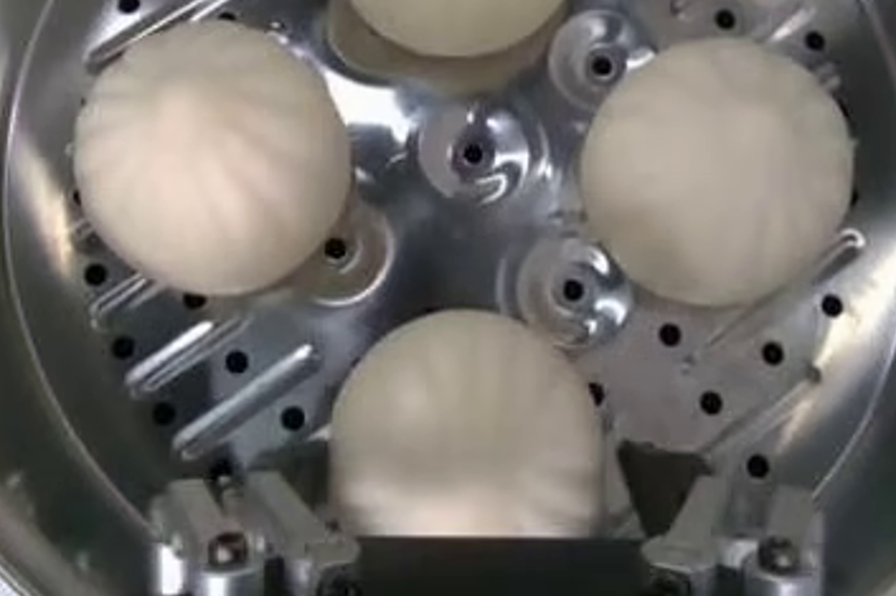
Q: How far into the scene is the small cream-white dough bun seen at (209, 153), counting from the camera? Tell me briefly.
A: The depth of the small cream-white dough bun seen at (209, 153) is 20.2 centimetres.
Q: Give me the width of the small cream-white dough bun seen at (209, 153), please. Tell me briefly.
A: The real width of the small cream-white dough bun seen at (209, 153) is roughly 7.0 centimetres.
